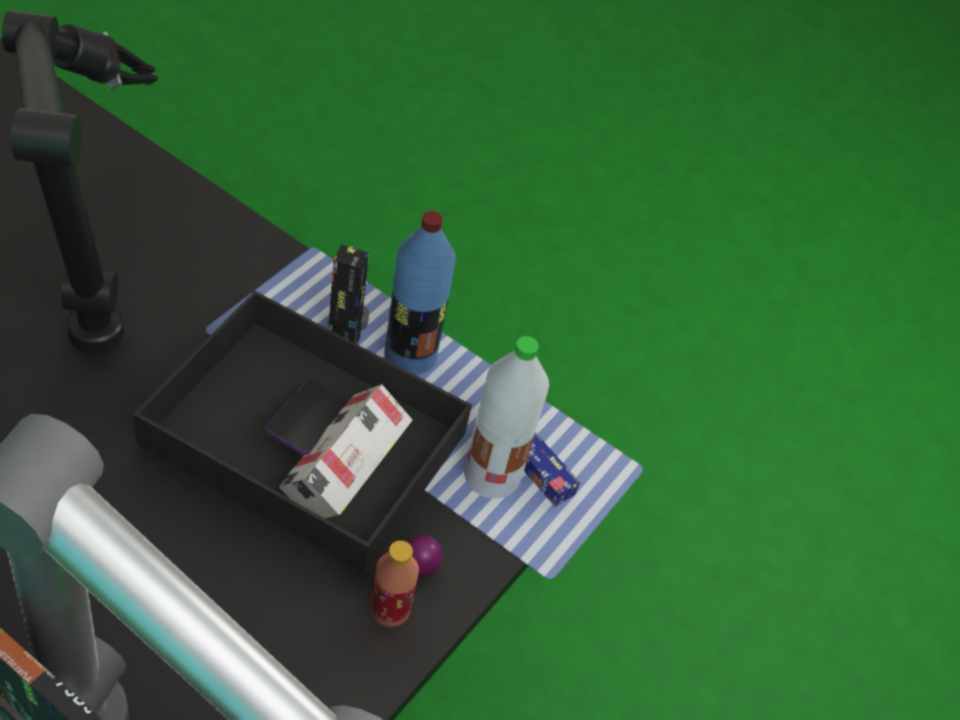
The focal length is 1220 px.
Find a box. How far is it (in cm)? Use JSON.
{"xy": [348, 292], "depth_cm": 187.7}
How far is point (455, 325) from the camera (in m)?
3.032
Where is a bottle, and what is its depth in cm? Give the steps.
Location: (420, 296)
Edge pixels: (393, 287), (448, 296)
Apparent size = √((448 - 393)² + (296 - 287)²) = 56 px
True size ≈ 8.5 cm
Distance from the camera = focal length · true size / apparent size = 1220 · 8.5 / 56 = 185.2 cm
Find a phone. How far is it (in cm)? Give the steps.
Location: (305, 417)
Edge pixels: (287, 402), (325, 430)
Apparent size = √((325 - 287)² + (430 - 402)²) = 47 px
True size ≈ 7.3 cm
Distance from the camera = focal length · true size / apparent size = 1220 · 7.3 / 47 = 189.5 cm
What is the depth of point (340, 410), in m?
1.867
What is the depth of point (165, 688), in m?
1.584
